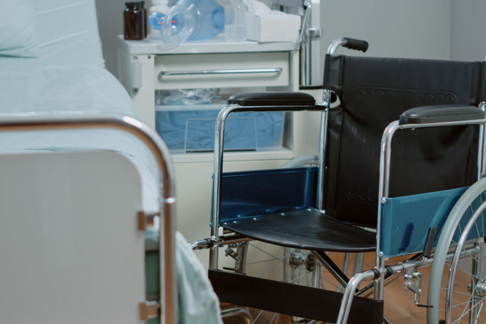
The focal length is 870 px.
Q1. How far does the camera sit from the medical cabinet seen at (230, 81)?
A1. about 252.3 cm

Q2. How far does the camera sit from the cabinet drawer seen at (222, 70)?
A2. about 251.7 cm

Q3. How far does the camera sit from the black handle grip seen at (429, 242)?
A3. about 193.2 cm

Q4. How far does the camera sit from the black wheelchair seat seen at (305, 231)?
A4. about 211.3 cm

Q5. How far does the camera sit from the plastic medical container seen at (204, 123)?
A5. about 255.7 cm

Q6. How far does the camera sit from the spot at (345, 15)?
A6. about 311.4 cm

